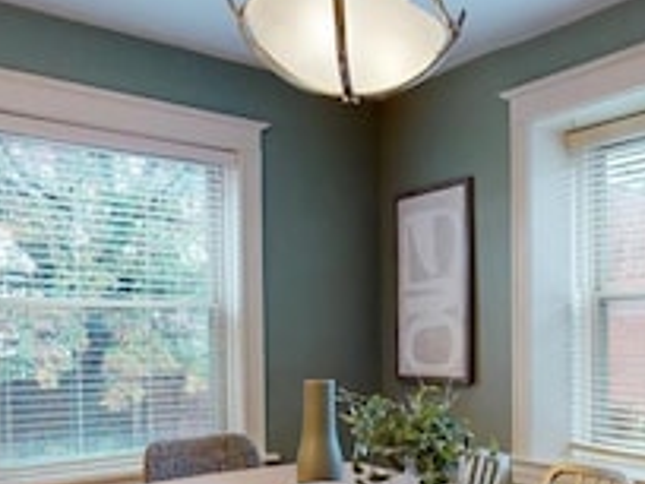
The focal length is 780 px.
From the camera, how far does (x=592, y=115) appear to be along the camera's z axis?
3379 mm

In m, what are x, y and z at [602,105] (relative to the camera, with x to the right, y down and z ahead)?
(1.21, -0.59, 3.25)

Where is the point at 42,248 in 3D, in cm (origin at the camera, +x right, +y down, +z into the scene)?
(-112, 6, 389)

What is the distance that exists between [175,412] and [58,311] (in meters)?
0.69

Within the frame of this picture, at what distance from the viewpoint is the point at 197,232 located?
421cm

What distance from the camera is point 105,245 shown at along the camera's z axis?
4015mm

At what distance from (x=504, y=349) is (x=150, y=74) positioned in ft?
6.85

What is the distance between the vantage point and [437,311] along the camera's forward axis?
407 cm

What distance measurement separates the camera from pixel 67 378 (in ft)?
12.8

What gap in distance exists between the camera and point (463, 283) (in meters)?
3.90

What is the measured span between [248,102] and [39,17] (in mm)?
915

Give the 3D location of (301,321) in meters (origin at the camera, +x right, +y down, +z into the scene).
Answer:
(-0.06, 0.44, 4.35)

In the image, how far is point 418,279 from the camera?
4.22 m

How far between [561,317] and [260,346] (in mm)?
1570

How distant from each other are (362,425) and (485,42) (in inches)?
94.8

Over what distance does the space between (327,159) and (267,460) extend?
1.65 m

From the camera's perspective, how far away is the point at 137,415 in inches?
158

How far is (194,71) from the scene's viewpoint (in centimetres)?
423
